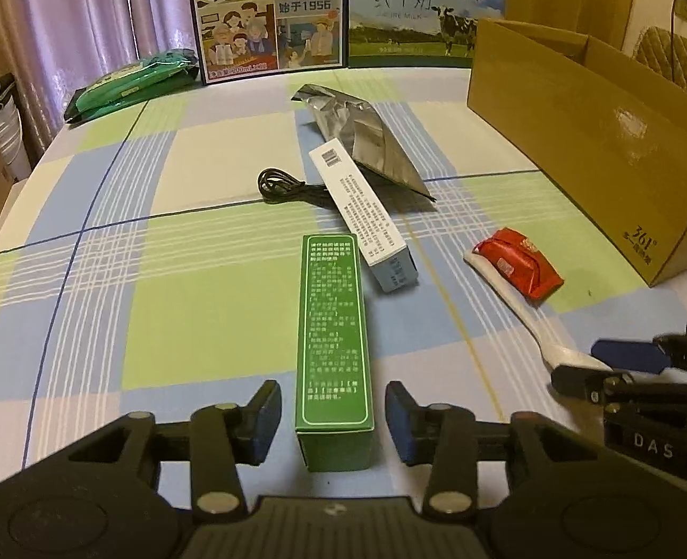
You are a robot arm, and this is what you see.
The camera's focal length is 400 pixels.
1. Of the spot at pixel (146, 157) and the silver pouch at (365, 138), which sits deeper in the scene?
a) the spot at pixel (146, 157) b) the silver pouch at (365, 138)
a
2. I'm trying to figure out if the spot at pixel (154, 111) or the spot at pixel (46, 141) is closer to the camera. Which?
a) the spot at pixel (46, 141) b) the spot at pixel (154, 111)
b
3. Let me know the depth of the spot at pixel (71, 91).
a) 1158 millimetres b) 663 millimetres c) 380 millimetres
a
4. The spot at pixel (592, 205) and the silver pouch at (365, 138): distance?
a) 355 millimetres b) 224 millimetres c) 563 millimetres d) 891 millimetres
b
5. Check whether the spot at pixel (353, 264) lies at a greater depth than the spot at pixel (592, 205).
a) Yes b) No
b
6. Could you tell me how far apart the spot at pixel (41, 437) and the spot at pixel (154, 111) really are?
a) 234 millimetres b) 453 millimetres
b
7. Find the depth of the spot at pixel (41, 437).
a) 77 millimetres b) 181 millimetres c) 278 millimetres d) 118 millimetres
b
